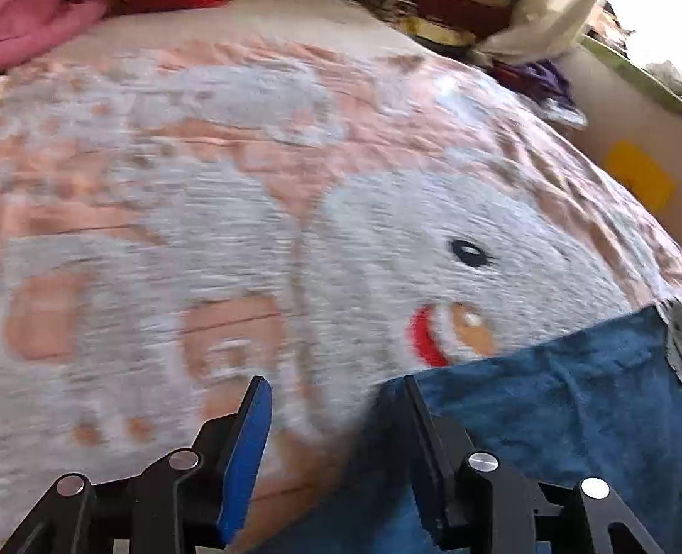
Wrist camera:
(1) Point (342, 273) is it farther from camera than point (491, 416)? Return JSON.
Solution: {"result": true}
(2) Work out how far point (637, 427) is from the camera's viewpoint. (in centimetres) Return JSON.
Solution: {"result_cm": 16.1}
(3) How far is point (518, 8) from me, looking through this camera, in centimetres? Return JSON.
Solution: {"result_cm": 131.1}
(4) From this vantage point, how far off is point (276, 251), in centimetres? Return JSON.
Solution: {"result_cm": 19.8}
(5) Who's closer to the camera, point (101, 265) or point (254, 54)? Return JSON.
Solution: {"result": "point (101, 265)"}
